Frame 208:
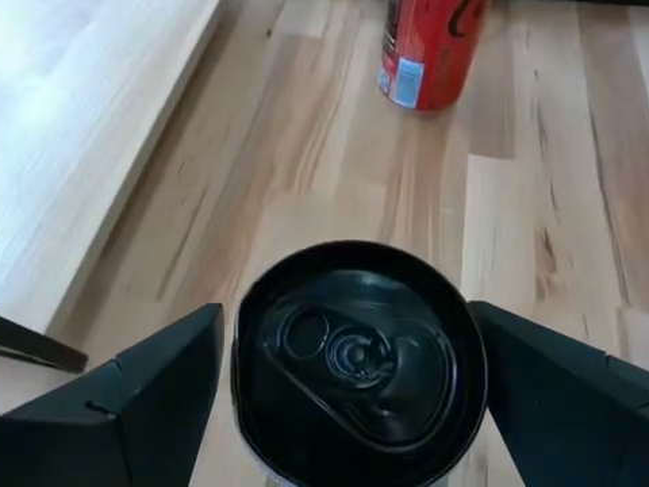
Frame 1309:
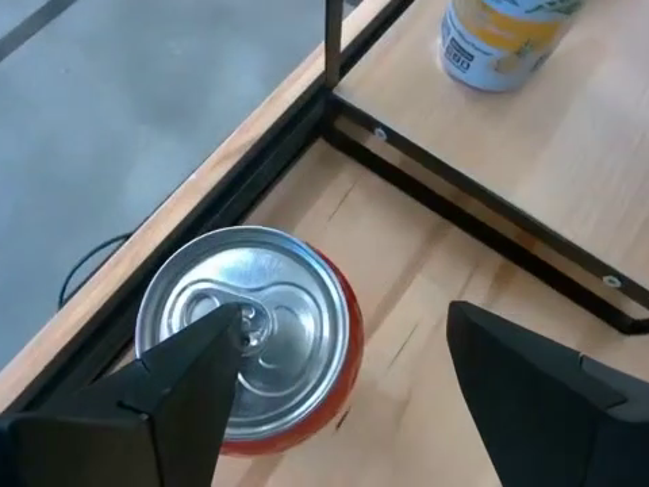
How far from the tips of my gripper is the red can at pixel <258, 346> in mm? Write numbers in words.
twenty-three millimetres
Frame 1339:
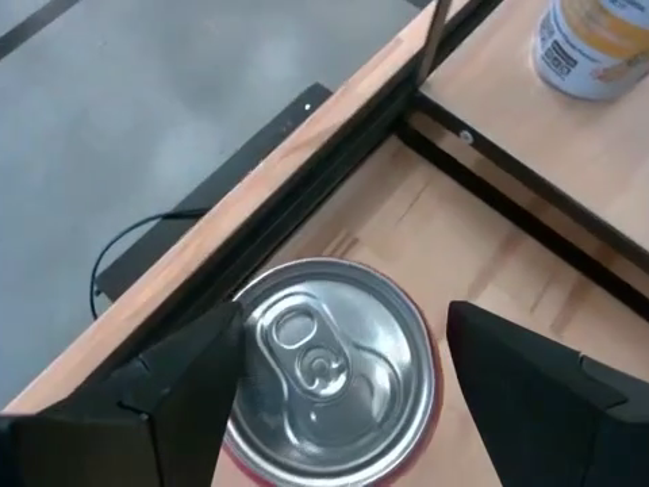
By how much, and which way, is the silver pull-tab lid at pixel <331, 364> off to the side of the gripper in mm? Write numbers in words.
left five millimetres
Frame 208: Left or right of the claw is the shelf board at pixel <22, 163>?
left
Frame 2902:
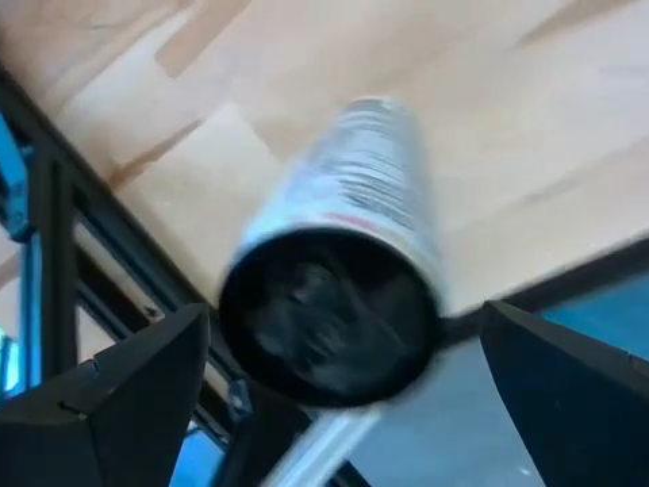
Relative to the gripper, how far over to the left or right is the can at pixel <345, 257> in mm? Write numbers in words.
left two millimetres
